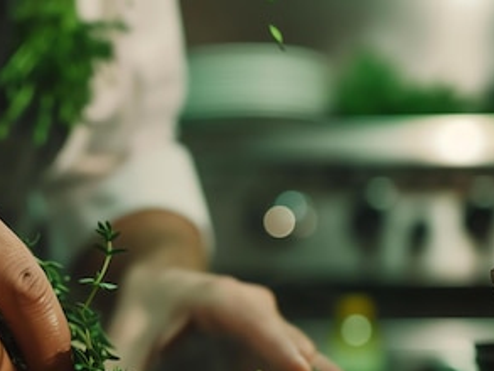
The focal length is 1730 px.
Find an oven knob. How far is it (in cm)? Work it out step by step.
Position in the image: (481, 208)
Edge pixels: (476, 241), (486, 176)
Apparent size = √((486 - 476)² + (241 - 176)²) = 66 px
Real size ≈ 5.5 cm
Distance from the camera = focal length · real size / apparent size = 1730 · 5.5 / 66 = 144.2 cm
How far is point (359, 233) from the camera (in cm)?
142.1
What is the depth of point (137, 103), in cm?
78.9
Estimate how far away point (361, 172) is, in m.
1.421
